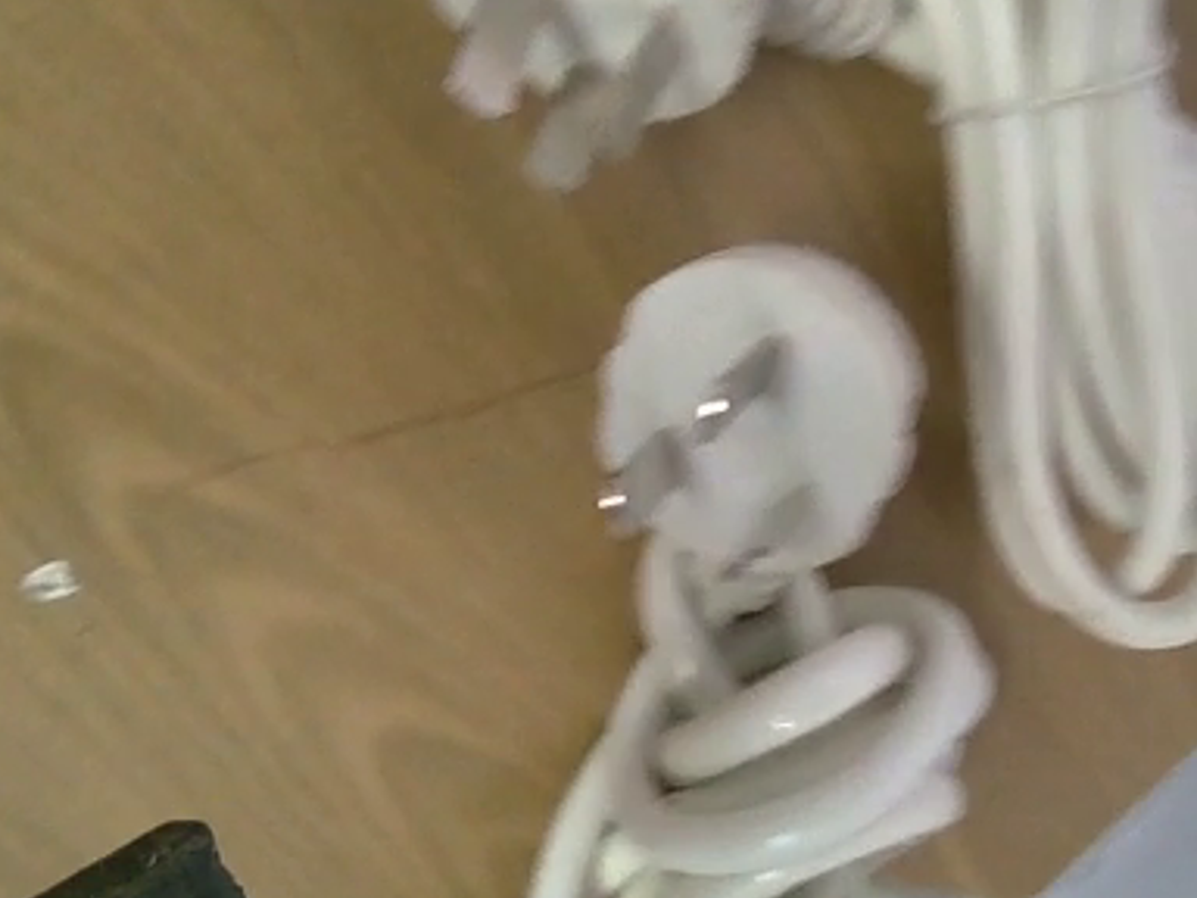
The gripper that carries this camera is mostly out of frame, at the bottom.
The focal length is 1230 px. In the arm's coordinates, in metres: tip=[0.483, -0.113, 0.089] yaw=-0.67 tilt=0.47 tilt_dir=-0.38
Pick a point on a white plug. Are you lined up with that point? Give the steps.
White plug: pixel (765, 372)
Going straight down, the gripper lands at: (502, 542)
Offset right in the picture: about 0.019 m
Offset up in the picture: about 0.031 m
Picture right, in the arm's axes = (cos(yaw), sin(yaw)) = (cos(-0.67), sin(-0.67)) = (0.784, -0.621)
Picture up, in the arm's axes = (-sin(yaw), cos(yaw)) = (0.621, 0.784)
Move = offset right * picture right + offset up * picture up = 0.019 * (0.784, -0.621) + 0.031 * (0.621, 0.784) = (0.034, 0.013) m
New position = tip + move = (0.483, -0.113) + (0.034, 0.013) = (0.517, -0.100) m
Distance to move = sqrt(0.034^2 + 0.013^2) = 0.036 m
Lined up (within 0.02 m)? 0.036 >= 0.02, so no
